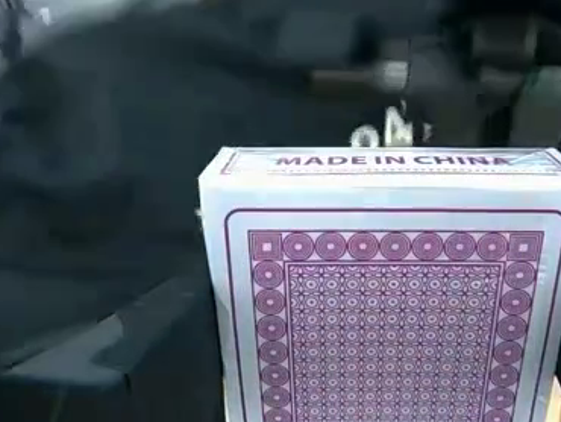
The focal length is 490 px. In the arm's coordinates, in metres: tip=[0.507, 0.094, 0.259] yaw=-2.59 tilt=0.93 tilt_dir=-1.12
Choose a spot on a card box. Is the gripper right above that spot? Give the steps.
Card box: pixel (394, 310)
Where the gripper would land: (389, 275)
Offset right in the picture: about -0.003 m
Offset up in the picture: about -0.014 m
Picture right, in the arm's axes = (cos(yaw), sin(yaw)) = (cos(-2.59), sin(-2.59)) = (-0.852, -0.524)
Picture up, in the arm's axes = (-sin(yaw), cos(yaw)) = (0.524, -0.852)
Move = offset right * picture right + offset up * picture up = -0.003 * (-0.852, -0.524) + (-0.014) * (0.524, -0.852) = (-0.005, 0.013) m
Goal = tip + move = (0.507, 0.094) + (-0.005, 0.013) = (0.502, 0.107) m
Length of the move = sqrt((-0.005)^2 + 0.013^2) = 0.014 m
Lined up (within 0.02 m)? 0.014 < 0.02, so yes
